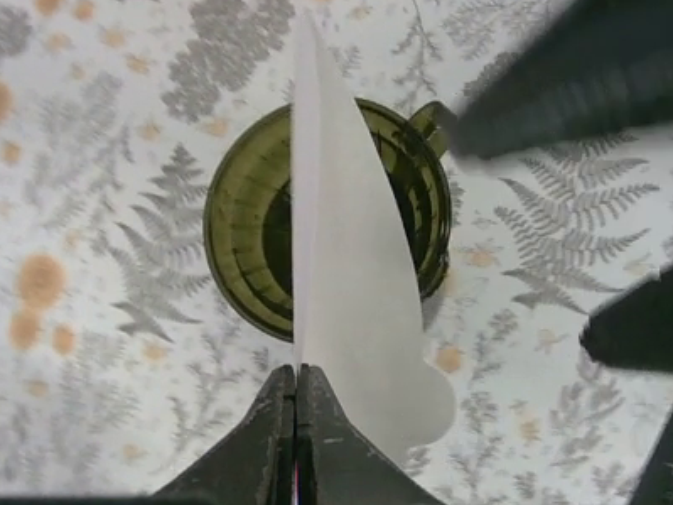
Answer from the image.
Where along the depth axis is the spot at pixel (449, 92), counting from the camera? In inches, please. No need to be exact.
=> It's roughly 19 in from the lens.
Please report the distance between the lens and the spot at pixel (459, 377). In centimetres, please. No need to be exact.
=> The depth is 45 cm.
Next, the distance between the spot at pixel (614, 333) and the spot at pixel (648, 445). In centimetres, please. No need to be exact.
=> About 34 cm.
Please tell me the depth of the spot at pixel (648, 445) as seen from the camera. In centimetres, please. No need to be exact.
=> It's about 42 cm away.
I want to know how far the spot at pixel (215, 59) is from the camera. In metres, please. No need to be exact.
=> About 0.54 m.
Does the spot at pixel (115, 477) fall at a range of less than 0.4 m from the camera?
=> No.
